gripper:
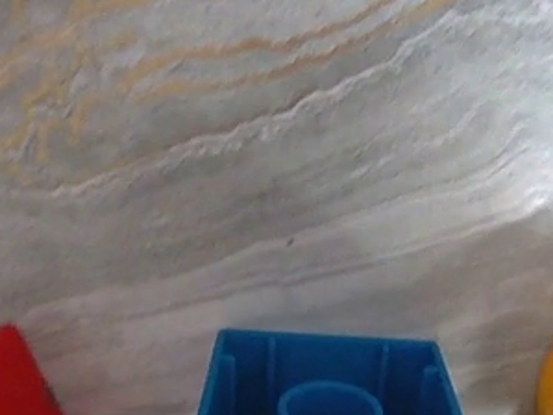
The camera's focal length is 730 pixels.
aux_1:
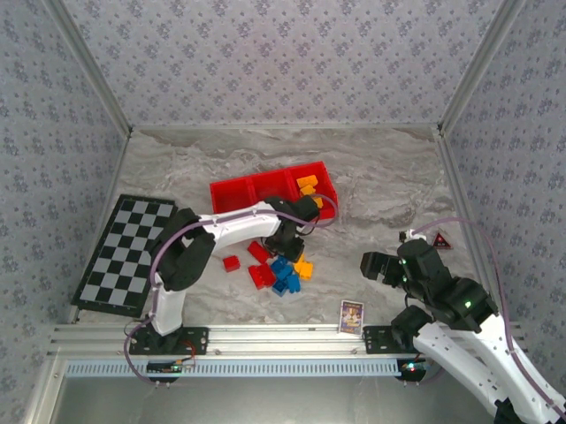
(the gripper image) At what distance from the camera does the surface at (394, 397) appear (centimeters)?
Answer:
9.8 centimetres
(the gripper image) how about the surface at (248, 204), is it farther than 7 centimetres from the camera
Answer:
Yes
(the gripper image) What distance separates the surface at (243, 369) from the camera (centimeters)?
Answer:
10.0 centimetres
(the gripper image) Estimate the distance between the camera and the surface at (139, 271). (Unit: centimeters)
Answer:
10.1 centimetres
